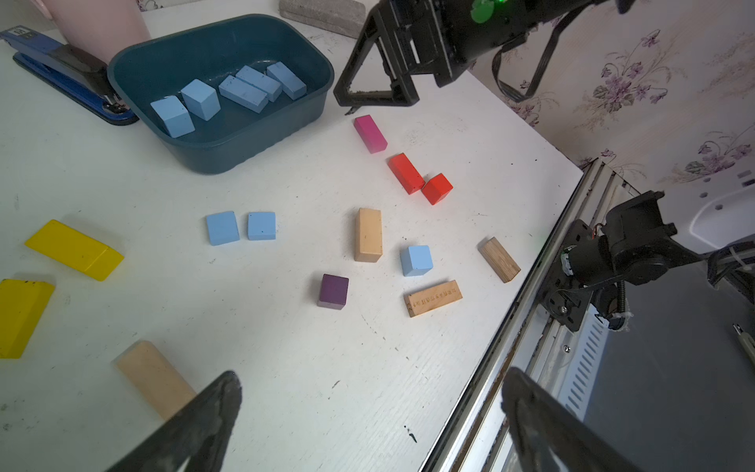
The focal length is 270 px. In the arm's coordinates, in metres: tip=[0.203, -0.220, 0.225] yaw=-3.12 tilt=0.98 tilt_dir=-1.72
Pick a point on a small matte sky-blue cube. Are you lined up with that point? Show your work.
Small matte sky-blue cube: at (415, 256)
Going straight down, the gripper lands at: (323, 382)
Gap right in the image ≈ 0.102 m
Gap up in the image ≈ 0.132 m
Image right, in the arm's axes = (cos(yaw), sin(yaw)) = (cos(-3.12), sin(-3.12)) = (-1.000, -0.022)
Image up, in the arm's axes = (-sin(yaw), cos(yaw)) = (0.022, -1.000)
Move = gap right × image right + gap up × image up = 0.102 × (-1.000, -0.022) + 0.132 × (0.022, -1.000) = (-0.099, -0.134) m
New position = tip + move = (0.203, -0.220) + (-0.099, -0.134) = (0.104, -0.354) m
Distance to move = √((-0.099)² + (-0.134)²) = 0.167 m
Lined up (within 0.02 m)? 0.167 ≥ 0.02, so no
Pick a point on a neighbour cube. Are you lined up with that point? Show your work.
Neighbour cube: at (334, 287)
Going straight down, the gripper lands at: (323, 382)
Gap right in the image ≈ 0.002 m
Gap up in the image ≈ 0.087 m
Image right, in the arm's axes = (cos(yaw), sin(yaw)) = (cos(-3.12), sin(-3.12)) = (-1.000, -0.022)
Image up, in the arm's axes = (-sin(yaw), cos(yaw)) = (0.022, -1.000)
Move = gap right × image right + gap up × image up = 0.002 × (-1.000, -0.022) + 0.087 × (0.022, -1.000) = (0.000, -0.087) m
New position = tip + move = (0.203, -0.220) + (0.000, -0.087) = (0.203, -0.307) m
Distance to move = √(0.000² + (-0.087)²) = 0.087 m
Lined up (within 0.02 m)? 0.087 ≥ 0.02, so no
